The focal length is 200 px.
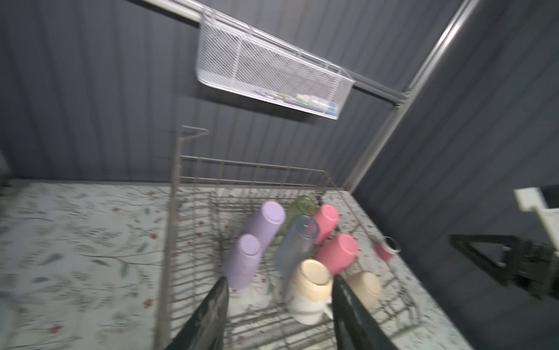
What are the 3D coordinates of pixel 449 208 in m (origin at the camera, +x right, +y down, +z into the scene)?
(0.575, 0.106, 0.661)

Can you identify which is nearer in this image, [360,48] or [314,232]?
[314,232]

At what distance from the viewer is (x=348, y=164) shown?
949mm

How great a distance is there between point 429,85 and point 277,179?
66.5 centimetres

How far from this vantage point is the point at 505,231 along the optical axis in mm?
546

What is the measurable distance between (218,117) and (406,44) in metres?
0.666

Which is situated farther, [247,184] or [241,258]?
[247,184]

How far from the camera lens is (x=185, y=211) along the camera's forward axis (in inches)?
22.87

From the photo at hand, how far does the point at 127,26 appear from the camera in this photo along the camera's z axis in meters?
0.411

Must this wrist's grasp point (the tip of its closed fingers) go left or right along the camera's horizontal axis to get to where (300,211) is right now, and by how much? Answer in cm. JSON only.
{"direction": "right", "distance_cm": 5.3}

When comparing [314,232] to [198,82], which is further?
[198,82]

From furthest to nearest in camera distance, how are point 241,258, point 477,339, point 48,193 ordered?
1. point 477,339
2. point 48,193
3. point 241,258

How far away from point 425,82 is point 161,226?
1.000m

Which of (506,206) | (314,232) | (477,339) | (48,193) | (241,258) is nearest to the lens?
(241,258)

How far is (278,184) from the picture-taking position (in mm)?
844

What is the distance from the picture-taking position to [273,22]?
49.1 cm

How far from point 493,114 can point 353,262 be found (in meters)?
0.590

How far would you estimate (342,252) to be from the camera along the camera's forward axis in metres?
0.500

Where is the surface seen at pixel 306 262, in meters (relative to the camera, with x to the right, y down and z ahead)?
(0.059, 0.181, 0.436)

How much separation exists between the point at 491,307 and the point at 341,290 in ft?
2.711

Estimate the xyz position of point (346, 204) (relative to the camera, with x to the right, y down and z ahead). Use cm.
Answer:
(30.7, 12.3, 89.7)

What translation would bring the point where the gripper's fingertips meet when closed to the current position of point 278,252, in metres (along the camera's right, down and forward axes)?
(-0.003, 0.131, 0.401)

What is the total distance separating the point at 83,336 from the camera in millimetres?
331

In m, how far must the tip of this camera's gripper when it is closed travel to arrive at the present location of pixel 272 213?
0.361

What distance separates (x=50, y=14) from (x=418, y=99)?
104.6 centimetres

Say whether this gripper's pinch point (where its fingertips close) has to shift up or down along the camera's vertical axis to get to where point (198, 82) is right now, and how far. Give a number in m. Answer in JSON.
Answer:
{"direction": "up", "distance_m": 0.280}

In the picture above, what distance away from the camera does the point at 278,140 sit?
72.3 centimetres
